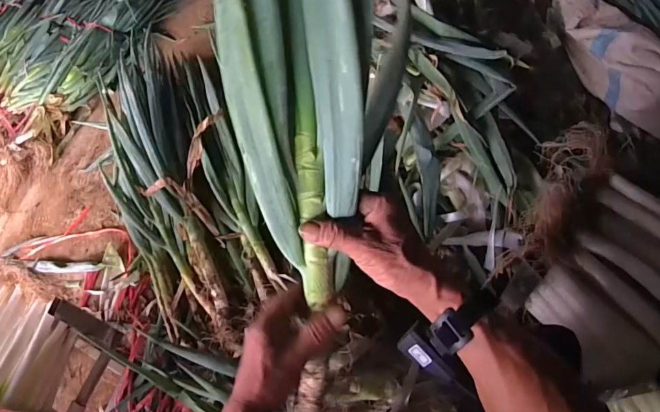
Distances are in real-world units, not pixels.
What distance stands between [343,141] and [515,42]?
35.62 inches

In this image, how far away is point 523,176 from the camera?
93.0cm

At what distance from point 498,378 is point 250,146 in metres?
0.30

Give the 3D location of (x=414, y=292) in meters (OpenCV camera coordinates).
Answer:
(0.078, 0.076, 0.365)

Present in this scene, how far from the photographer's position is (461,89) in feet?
2.84

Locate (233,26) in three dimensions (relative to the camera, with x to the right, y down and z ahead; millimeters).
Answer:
(-76, -153, 328)

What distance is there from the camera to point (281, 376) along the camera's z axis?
0.38m

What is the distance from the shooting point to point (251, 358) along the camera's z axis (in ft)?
1.30

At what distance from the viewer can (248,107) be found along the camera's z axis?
13.59 inches

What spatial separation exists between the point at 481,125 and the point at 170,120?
2.471ft

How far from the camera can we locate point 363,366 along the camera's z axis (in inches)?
28.25

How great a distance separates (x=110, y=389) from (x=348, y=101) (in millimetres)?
925

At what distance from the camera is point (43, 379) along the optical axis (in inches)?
24.97

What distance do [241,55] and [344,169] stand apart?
13.1 centimetres

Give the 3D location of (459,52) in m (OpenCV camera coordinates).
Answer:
(0.294, -0.312, 0.837)

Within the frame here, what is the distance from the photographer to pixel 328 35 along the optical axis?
0.33 meters

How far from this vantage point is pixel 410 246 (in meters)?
0.37
